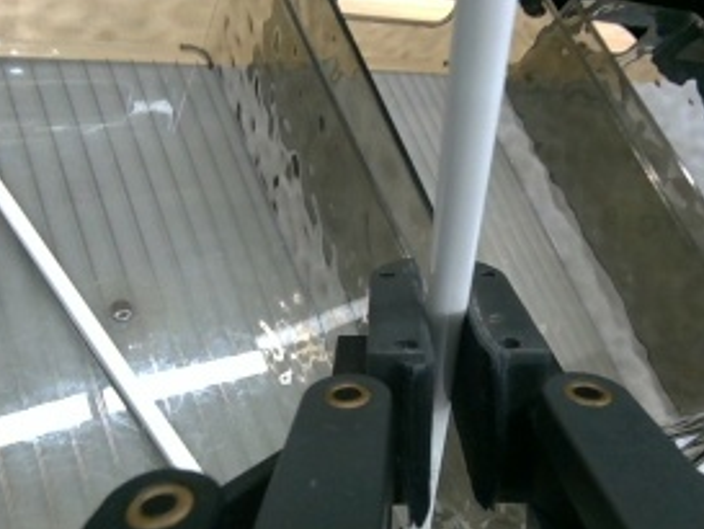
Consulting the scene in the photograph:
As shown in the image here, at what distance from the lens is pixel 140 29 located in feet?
0.86

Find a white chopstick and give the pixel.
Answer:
[473,150]

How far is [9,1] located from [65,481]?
184mm

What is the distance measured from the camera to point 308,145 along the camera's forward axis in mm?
224

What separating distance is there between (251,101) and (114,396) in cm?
13.8

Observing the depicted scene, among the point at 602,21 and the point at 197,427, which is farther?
the point at 602,21

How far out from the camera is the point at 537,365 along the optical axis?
7.5 centimetres

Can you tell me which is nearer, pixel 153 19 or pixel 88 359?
pixel 88 359

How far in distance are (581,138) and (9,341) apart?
302 mm

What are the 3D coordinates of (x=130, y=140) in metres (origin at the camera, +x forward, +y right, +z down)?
(0.245, -0.094, -0.053)

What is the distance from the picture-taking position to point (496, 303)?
0.09 metres

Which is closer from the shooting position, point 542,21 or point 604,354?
point 604,354

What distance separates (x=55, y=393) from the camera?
19.2cm

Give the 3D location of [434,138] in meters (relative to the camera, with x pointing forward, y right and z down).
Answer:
(0.330, 0.049, -0.075)

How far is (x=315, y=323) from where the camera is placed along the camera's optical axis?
0.796 ft

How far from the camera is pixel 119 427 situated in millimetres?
195

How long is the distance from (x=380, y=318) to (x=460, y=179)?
0.088ft

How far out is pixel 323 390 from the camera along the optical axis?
2.86 inches
